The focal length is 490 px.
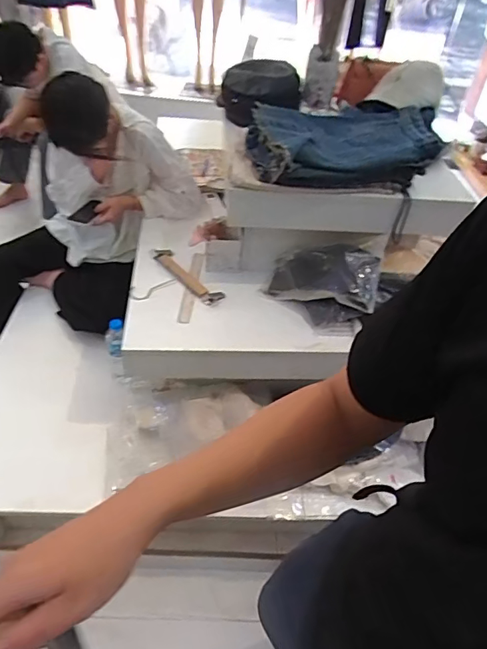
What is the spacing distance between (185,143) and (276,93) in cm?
90.6

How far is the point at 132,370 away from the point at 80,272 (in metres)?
0.570

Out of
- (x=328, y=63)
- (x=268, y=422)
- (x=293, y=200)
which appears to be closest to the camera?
(x=268, y=422)

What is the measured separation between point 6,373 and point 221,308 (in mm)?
625

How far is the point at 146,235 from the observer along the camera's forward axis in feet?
4.715

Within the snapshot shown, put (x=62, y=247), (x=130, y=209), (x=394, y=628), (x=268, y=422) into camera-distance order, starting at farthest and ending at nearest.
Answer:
(x=62, y=247) > (x=130, y=209) > (x=268, y=422) > (x=394, y=628)

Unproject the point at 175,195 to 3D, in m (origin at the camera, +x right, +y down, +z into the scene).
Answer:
(-0.215, -0.409, 1.543)

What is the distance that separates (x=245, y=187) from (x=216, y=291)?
0.956 ft

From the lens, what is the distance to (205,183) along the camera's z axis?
1.678 metres

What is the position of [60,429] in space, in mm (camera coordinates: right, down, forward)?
(-480, 276, 1278)

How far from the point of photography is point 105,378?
4.691ft

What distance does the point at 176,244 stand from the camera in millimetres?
1423

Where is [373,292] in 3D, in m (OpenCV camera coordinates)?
(0.311, -0.077, 1.168)

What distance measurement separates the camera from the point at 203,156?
1764 millimetres

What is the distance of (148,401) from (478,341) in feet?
3.443

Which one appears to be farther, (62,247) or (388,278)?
(62,247)

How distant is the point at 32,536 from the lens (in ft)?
4.388

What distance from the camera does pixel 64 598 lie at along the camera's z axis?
0.313 metres

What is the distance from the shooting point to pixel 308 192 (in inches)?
43.31

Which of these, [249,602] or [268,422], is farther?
[249,602]

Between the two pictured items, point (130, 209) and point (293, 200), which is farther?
point (130, 209)

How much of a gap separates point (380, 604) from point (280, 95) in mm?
1304

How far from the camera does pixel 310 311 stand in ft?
4.012
